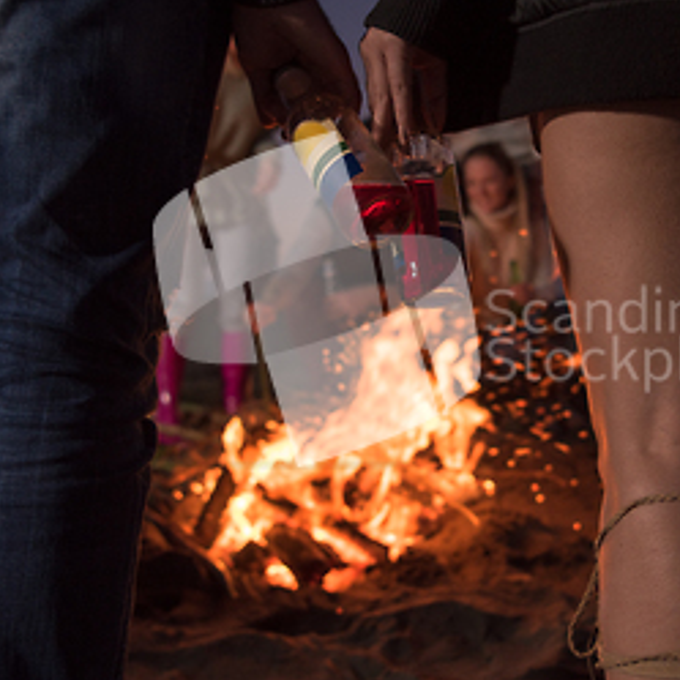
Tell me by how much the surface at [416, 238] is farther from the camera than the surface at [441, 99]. 0.158 meters
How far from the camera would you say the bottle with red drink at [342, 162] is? 0.942 meters
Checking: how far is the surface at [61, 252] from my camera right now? 0.753 meters
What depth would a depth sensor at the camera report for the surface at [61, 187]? 0.745 meters
